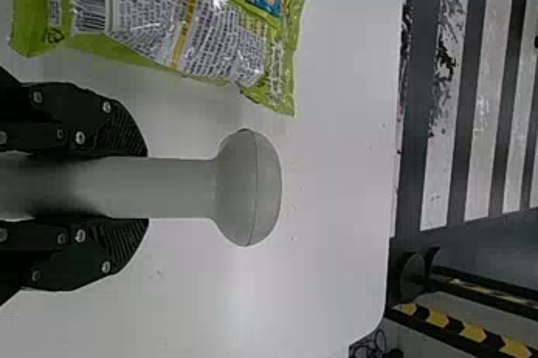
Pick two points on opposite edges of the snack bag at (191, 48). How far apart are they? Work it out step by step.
Actual size ≈ 21.8 cm
Endpoints: (13, 33), (291, 57)
Apparent size = √((291 − 13)² + (57 − 33)²) = 279 px
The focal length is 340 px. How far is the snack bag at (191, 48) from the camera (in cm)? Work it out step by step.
Depth = focal length × actual size / apparent size = 340 × 21.8 / 279 = 26.6 cm
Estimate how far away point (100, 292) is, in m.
0.266
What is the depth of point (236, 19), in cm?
25.8
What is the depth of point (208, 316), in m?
0.332
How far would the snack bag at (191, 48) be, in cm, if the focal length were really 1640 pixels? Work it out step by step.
Depth = focal length × actual size / apparent size = 1640 × 21.8 / 279 = 128.1 cm
